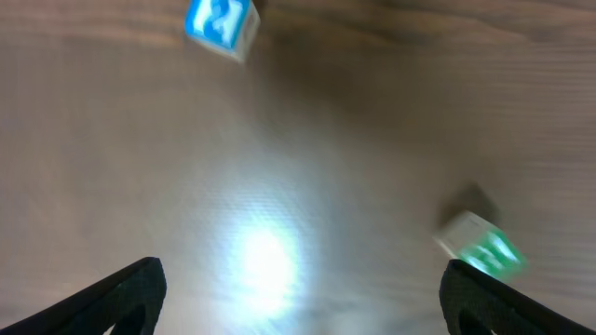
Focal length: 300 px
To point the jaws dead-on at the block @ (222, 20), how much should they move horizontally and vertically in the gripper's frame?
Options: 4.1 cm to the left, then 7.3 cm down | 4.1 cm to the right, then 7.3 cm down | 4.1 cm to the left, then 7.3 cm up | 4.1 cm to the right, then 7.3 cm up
4.1 cm to the left, then 7.3 cm up
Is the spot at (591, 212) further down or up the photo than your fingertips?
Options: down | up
up
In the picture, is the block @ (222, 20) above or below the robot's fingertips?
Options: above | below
above
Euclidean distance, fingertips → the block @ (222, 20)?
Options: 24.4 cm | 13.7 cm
13.7 cm
